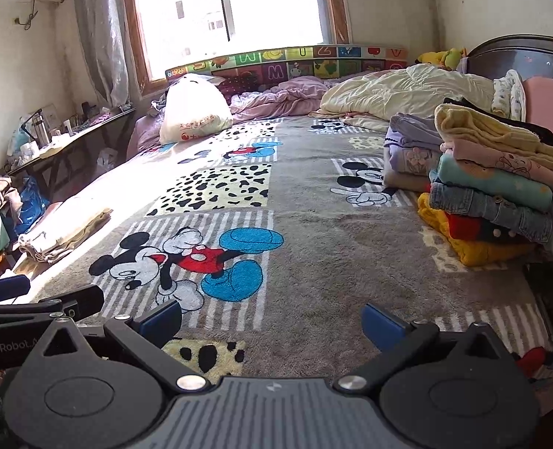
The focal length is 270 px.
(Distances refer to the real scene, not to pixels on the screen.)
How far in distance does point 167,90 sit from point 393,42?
1552 mm

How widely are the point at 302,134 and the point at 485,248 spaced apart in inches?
32.59

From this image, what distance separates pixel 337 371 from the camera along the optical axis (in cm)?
26.0

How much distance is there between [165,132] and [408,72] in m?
1.172

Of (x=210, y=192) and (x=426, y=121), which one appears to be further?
(x=210, y=192)

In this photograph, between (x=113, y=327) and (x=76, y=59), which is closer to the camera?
(x=113, y=327)

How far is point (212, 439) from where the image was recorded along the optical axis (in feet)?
0.122

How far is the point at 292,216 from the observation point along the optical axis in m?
0.527

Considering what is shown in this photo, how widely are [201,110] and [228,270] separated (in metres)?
1.029

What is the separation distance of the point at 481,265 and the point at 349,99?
3.225 feet

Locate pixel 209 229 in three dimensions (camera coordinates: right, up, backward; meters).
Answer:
(-0.129, -0.009, -0.522)

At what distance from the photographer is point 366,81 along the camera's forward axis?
108.9cm

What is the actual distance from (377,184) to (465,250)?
0.946ft

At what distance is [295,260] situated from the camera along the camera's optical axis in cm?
42.0

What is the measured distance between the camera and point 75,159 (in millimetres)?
1798

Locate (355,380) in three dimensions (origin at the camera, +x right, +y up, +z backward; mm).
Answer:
(19, -37, -56)

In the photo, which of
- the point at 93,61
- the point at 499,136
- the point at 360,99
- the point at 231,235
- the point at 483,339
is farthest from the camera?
the point at 93,61

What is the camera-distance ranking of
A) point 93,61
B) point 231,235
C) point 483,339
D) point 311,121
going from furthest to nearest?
point 93,61, point 311,121, point 231,235, point 483,339

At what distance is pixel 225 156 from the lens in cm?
90.4

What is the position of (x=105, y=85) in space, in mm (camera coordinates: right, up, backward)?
(-1238, 1039, -1533)

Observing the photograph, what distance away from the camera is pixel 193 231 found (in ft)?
1.714

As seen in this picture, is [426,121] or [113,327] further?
[426,121]

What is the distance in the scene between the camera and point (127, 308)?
0.364 meters
